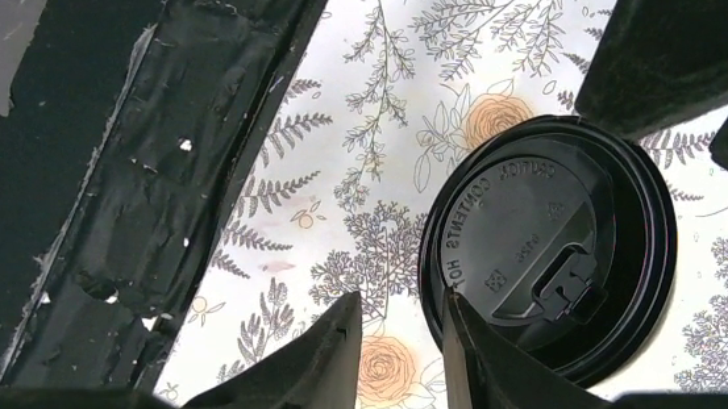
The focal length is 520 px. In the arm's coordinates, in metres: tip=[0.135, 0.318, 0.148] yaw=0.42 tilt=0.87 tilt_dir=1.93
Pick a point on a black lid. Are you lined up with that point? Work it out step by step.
Black lid: pixel (550, 230)
Going straight down, the gripper lands at: (389, 271)
Error right in the picture: about 0.050 m
Error up in the picture: about 0.021 m
Picture right, in the arm's axes = (cos(yaw), sin(yaw)) = (cos(0.42), sin(0.42)) = (0.913, 0.408)
Picture up, in the arm's axes = (-sin(yaw), cos(yaw)) = (-0.408, 0.913)
Move = error right * picture right + error up * picture up = 0.050 * (0.913, 0.408) + 0.021 * (-0.408, 0.913) = (0.037, 0.040) m
Target = tip + move = (0.135, 0.318) + (0.037, 0.040) = (0.172, 0.358) m
Distance to move = sqrt(0.037^2 + 0.040^2) = 0.054 m
Lined up (within 0.02 m)? 0.054 >= 0.02, so no
